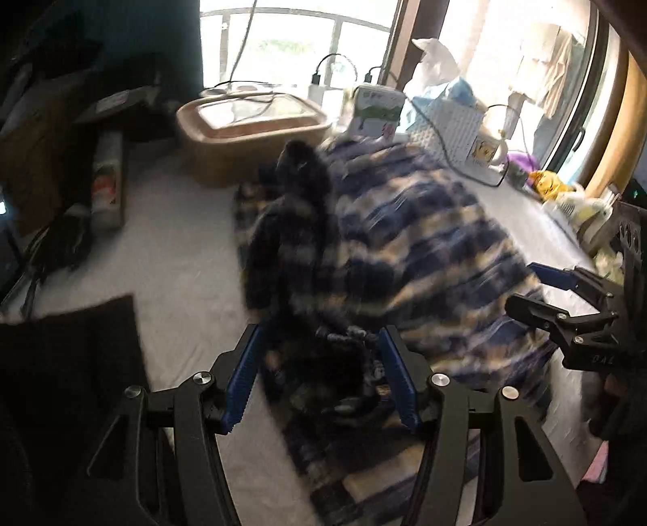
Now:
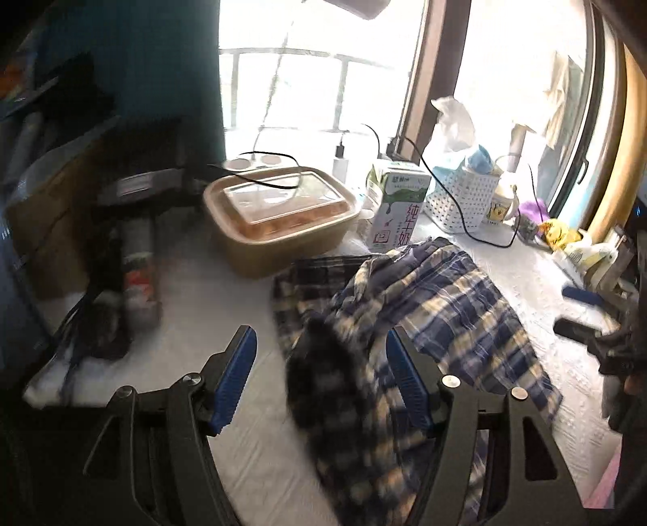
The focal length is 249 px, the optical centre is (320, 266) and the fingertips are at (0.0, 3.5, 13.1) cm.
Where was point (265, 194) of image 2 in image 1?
[236, 109]
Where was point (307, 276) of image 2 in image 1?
[269, 179]
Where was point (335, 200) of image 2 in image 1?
[306, 114]
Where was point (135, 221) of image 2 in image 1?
[108, 133]
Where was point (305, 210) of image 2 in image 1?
[273, 120]
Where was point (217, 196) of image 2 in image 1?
[189, 113]
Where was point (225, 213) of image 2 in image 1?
[194, 124]
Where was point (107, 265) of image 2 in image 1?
[81, 183]
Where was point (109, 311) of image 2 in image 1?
[78, 225]
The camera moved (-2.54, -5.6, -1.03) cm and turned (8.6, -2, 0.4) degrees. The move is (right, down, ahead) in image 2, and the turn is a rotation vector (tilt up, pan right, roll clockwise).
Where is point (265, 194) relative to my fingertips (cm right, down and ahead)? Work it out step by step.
Match in image 1: (236, 109)
Lens distortion: too large to triangulate
Depth: about 24.9 cm
Right of the camera: about -5.8 cm
Down from the camera: about -7.7 cm
Offset = (right, down, depth) - fingertips = (-5.8, -7.7, 24.9) - (0.0, 3.5, 13.1) = (-5.8, -11.2, 11.8) cm
Would closing now pinch that exact spot? no
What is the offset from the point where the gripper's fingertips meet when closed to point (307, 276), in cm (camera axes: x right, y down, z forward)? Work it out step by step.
Match in image 1: (269, 179)
Lens distortion: too large to triangulate
Depth: about 23.7 cm
Right of the camera = (x - centre x) * depth / focal length = (307 - 320) * 23.7 / 249 = -1.2 cm
Down from the camera = (y - centre y) * depth / focal length = (276 - 266) * 23.7 / 249 = 1.0 cm
Offset = (right, down, depth) - fingertips = (-1.2, 1.0, 23.7) - (0.0, 3.5, 13.1) = (-1.2, -2.5, 10.6) cm
Would closing now pinch that exact spot? no
